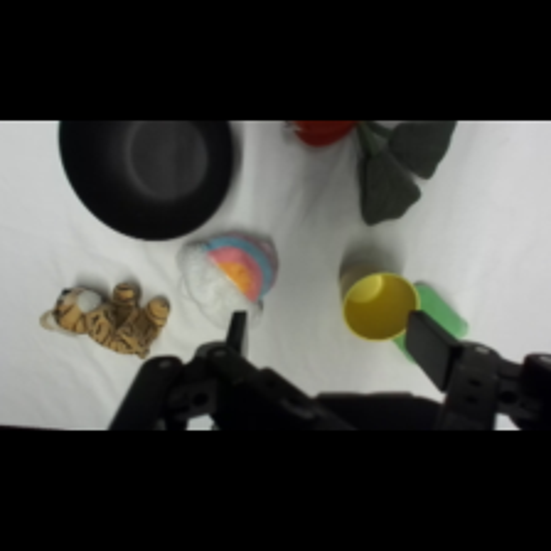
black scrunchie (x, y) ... no black scrunchie in this image
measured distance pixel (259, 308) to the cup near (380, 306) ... 5.9 in
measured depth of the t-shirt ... can't see any t-shirt
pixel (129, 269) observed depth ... 15.7 in
